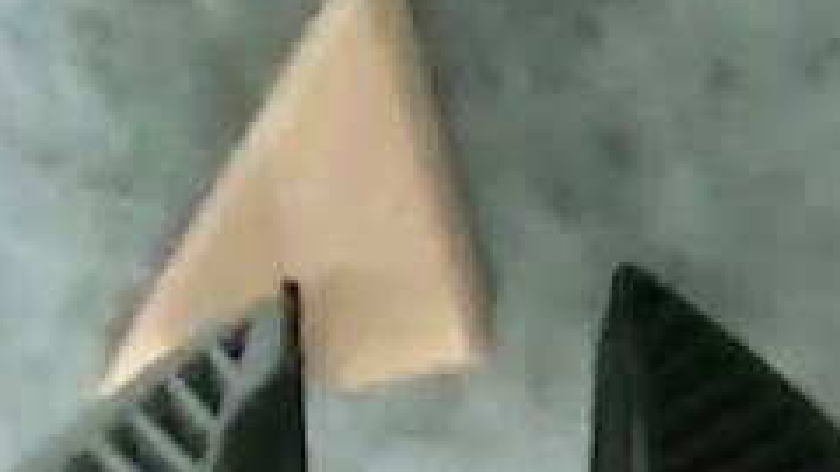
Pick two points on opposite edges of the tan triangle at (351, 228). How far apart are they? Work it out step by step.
Actual size ≈ 2.3 cm
Opposite edges: (231, 157), (487, 308)
Size in pixels = √((487 - 231)² + (308 - 157)²) = 297 px
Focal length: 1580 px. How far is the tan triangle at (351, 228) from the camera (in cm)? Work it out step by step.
Depth = focal length × actual size / size in pixels = 1580 × 2.3 / 297 = 12.2 cm
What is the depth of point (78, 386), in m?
0.132
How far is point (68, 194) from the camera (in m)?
0.127
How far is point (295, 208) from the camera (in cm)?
12.0
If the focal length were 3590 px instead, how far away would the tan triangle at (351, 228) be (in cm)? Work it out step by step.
Depth = focal length × actual size / size in pixels = 3590 × 2.3 / 297 = 27.8 cm
